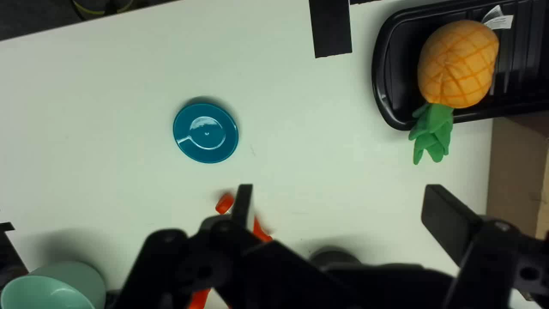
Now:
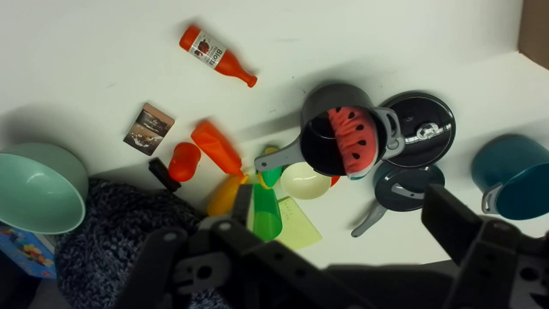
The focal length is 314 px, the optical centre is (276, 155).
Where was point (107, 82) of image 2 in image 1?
[146, 222]
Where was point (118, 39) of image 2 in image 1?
[165, 194]
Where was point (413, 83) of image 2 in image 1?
[399, 257]
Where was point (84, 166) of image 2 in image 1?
[105, 281]
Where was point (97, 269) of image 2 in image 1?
out of view
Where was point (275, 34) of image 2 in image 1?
[291, 207]
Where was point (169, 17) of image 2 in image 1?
[210, 185]
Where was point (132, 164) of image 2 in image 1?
hidden
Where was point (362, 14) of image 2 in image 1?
[361, 204]
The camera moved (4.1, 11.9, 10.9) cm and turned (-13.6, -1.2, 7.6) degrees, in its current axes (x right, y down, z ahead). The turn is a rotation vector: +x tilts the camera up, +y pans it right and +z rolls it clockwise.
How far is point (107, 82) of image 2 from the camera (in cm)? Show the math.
Same point in image 1: (146, 222)
Lens distortion: small
Without the rotation = (146, 222) rotated by (13.6, 1.2, -7.6) degrees = (162, 162)
Parallax in y = 162 - 82 = 80 px
Pixels from centre = 162 - 155 = 7 px
Depth = (focal length * move down - pixels from centre * move ahead) / parallax = (314 * 11.9 - 7 * 10.9) / 80 = (3736.6 - 76.3) / 80 = 3660.3 / 80 = 45.8 cm
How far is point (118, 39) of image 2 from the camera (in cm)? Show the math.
Same point in image 1: (165, 194)
Lens distortion: small
Without the rotation = (165, 194) rotated by (13.6, 1.2, -7.6) degrees = (174, 133)
Parallax in y = 133 - 39 = 94 px
Pixels from centre = 133 - 155 = -22 px
Depth = (focal length * move down - pixels from centre * move ahead) / parallax = (314 * 11.9 - (-22) * 10.9) / 94 = (3736.6 - (-239.8)) / 94 = 3976.4 / 94 = 42.3 cm
